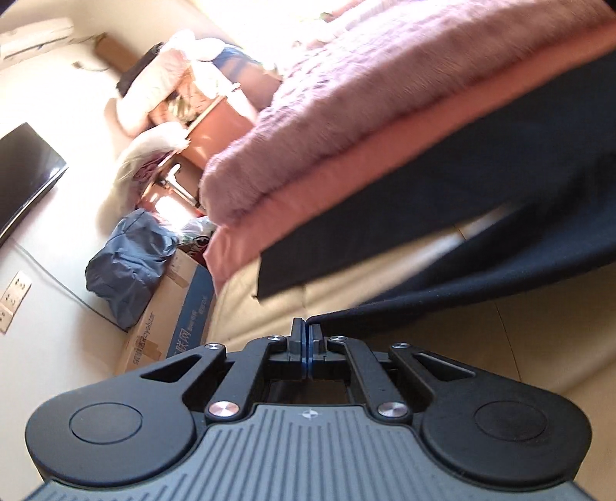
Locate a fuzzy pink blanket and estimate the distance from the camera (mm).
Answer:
(385,96), 364 mm

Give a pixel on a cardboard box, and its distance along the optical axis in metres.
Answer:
(169, 308), 1.031 metres

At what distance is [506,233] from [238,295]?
393 mm

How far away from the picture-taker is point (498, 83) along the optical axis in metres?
0.297

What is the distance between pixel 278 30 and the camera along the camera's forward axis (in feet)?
5.533

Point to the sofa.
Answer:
[346,281]

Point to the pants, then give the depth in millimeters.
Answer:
(512, 185), 223 millimeters

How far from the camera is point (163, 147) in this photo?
3.882 feet

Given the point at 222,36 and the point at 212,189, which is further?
the point at 222,36

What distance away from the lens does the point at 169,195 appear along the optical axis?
1437 millimetres

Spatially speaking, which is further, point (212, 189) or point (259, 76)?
point (259, 76)

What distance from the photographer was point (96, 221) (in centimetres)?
107.0

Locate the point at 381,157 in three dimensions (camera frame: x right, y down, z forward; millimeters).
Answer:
(107, -148, 392)

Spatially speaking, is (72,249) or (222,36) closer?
(72,249)

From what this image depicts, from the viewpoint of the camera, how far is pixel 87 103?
1183 millimetres

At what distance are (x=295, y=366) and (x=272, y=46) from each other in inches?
93.49

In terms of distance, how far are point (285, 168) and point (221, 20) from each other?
204.6 cm

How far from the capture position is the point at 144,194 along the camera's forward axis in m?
1.244

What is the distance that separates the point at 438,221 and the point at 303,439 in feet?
0.884

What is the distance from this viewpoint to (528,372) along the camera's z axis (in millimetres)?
137

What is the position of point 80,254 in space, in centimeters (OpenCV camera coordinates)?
(-98.6, -1.6, 94.3)
